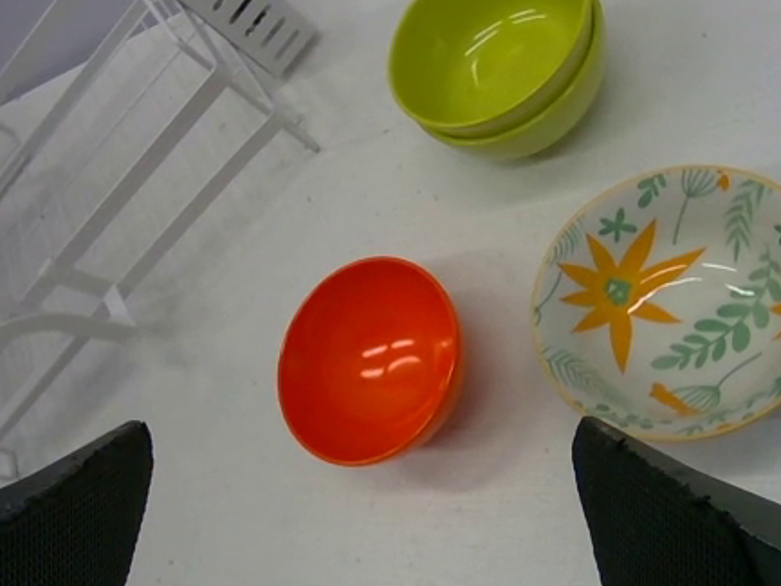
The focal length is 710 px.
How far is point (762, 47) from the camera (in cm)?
35.7
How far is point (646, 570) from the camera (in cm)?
10.9
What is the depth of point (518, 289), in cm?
39.5
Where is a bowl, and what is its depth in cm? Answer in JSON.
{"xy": [689, 293], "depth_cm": 33.0}
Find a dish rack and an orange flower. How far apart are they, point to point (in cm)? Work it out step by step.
Dish rack: at (73, 166), depth ~ 72.3 cm
Orange flower: at (617, 291), depth ~ 34.3 cm
Gap across the image ~ 44.9 cm
Depth gap = 72.3 - 34.3 = 38.0 cm
Straight-line distance = sqrt(gap across the image**2 + depth gap**2) = sqrt(44.9**2 + 38.0**2) = 58.8 cm
